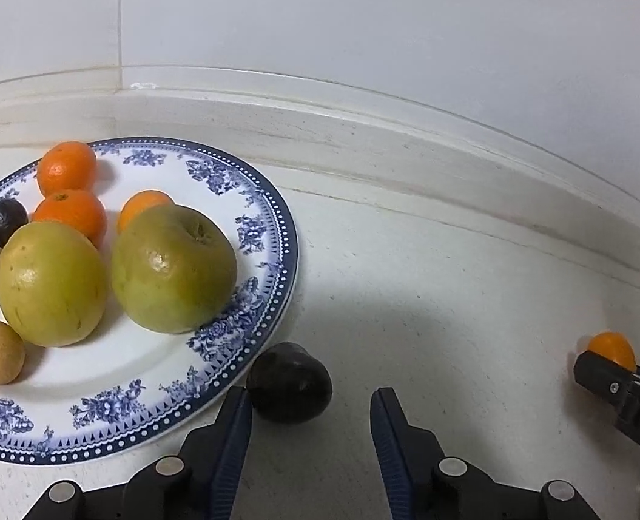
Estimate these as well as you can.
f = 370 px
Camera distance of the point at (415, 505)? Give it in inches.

From where the picture was taken, the point at (415, 505) is about 2.5 inches away.

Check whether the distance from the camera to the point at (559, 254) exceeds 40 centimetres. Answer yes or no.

No

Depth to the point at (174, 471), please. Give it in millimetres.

The distance from the camera to the point at (174, 471) is 66 millimetres.

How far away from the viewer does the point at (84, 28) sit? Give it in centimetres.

The distance from the camera to the point at (84, 28) is 19.7 centimetres.

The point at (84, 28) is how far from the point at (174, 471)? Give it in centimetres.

The point at (84, 28) lies at a distance from the point at (174, 471) of about 29.6 centimetres.

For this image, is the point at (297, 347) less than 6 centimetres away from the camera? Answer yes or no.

No

